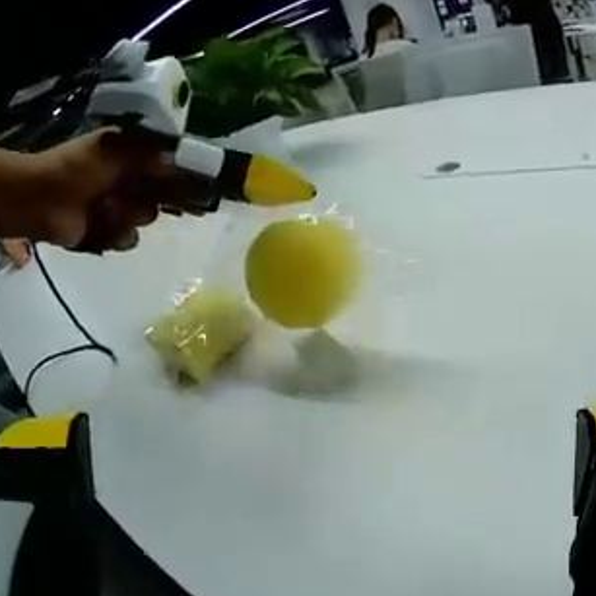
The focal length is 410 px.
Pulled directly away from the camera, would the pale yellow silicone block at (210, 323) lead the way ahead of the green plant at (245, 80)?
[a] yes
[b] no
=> b
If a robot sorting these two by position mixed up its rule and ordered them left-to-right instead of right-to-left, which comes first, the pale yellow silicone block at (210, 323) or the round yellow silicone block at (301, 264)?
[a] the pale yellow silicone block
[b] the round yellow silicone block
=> a
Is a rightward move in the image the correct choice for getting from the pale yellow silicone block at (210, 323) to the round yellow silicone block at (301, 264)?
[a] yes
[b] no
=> a
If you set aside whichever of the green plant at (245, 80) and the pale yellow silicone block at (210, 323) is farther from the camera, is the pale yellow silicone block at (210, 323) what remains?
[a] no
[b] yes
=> b
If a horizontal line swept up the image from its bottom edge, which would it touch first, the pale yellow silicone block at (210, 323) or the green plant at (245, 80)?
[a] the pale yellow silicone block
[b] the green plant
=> a
